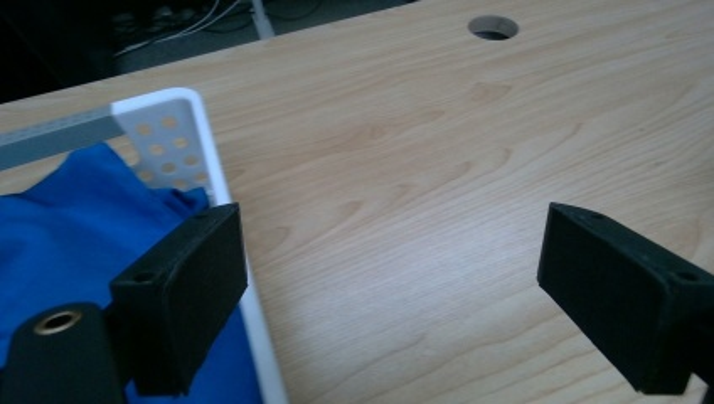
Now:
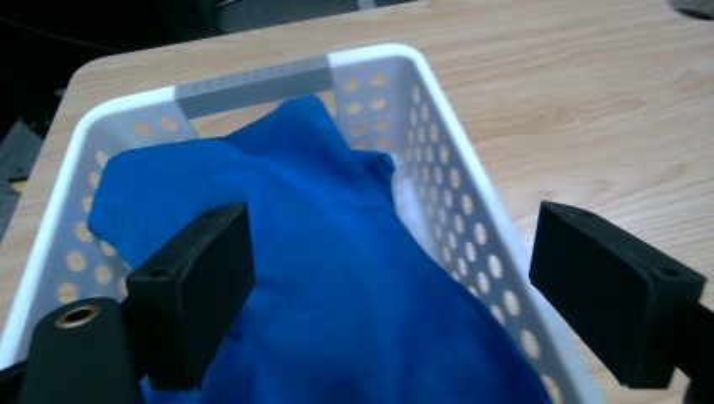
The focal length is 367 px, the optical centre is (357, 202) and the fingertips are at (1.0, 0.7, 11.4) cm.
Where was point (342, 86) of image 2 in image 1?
[134, 131]
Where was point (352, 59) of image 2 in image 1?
[135, 105]
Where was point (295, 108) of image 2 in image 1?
[84, 157]
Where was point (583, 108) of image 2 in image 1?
[393, 123]
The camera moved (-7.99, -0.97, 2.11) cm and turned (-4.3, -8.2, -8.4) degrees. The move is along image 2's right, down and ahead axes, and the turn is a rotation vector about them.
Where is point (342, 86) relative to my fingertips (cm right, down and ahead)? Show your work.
In image 1: (134, 131)
Lens distortion: small
Without the rotation = (134, 131) rotated by (4.3, 8.2, 8.4) degrees = (211, 81)
Shift in x = 211 - 342 = -131 px
Pixels from centre = 211 - 357 = -146 px
Depth = (focal length × move right - pixels from centre × move ahead) / shift = (367 × (-7.99) - (-146) × 2.11) / (-131) = (-2932.33 - (-308.06)) / (-131) = -2624.27 / (-131) = 20.0 cm
Right of the camera = (x - centre x) × depth / focal length = (342 - 357) × 20.0 / 367 = -0.8 cm
Down from the camera = (y - centre y) × depth / focal length = (86 - 202) × 20.0 / 367 = -6.3 cm
From the fingertips = (right, down, depth) - fingertips = (-0.8, -6.3, 20.0) - (1.0, 0.7, 11.4) = (-1.8, -7.0, 8.6) cm
Would the fingertips close on that exact spot? no
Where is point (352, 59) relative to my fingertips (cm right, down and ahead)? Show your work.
In image 1: (135, 105)
Lens distortion: small
Without the rotation = (135, 105) rotated by (4.3, 8.2, 8.4) degrees = (214, 56)
Shift in x = 214 - 352 = -138 px
Pixels from centre = 214 - 357 = -143 px
Depth = (focal length × move right - pixels from centre × move ahead) / shift = (367 × (-7.99) - (-143) × 2.11) / (-138) = (-2932.33 - (-301.73)) / (-138) = -2630.6 / (-138) = 19.1 cm
Right of the camera = (x - centre x) × depth / focal length = (352 - 357) × 19.1 / 367 = -0.3 cm
Down from the camera = (y - centre y) × depth / focal length = (59 - 202) × 19.1 / 367 = -7.4 cm
From the fingertips = (right, down, depth) - fingertips = (-0.3, -7.4, 19.1) - (1.0, 0.7, 11.4) = (-1.3, -8.1, 7.7) cm
Would the fingertips close on that exact spot? no
